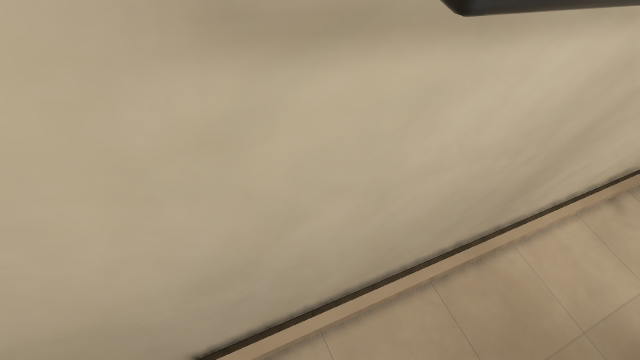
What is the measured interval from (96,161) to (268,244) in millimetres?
365

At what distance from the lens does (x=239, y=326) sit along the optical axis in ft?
3.302

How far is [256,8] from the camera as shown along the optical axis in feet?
0.923

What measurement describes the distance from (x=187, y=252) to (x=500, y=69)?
0.546 metres

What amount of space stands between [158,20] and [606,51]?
2.430 ft

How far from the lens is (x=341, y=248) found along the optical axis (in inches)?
33.56

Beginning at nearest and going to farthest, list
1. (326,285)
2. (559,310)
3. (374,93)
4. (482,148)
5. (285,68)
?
1. (285,68)
2. (374,93)
3. (482,148)
4. (326,285)
5. (559,310)

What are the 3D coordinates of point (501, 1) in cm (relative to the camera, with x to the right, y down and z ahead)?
(8.6, -8.5, 16.6)

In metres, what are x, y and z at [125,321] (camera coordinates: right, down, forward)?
(-0.356, 0.259, 0.642)

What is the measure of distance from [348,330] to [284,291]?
438mm

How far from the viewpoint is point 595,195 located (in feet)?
5.920

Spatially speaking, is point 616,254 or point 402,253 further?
point 616,254

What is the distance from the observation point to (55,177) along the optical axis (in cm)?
32.5

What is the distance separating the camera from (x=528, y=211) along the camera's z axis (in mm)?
1607

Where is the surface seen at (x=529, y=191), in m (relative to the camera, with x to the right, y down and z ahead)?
(0.762, 0.042, 1.276)

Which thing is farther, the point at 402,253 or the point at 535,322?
the point at 535,322

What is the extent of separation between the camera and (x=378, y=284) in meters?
1.368

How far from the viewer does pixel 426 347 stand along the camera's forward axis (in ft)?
4.129

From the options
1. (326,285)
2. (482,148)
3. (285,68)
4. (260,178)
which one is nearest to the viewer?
(285,68)

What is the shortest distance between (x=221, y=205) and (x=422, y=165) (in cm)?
38.7

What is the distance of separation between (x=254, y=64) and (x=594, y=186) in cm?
221.1

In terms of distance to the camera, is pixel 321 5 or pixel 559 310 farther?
pixel 559 310

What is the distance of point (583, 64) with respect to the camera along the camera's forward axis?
62.9 cm
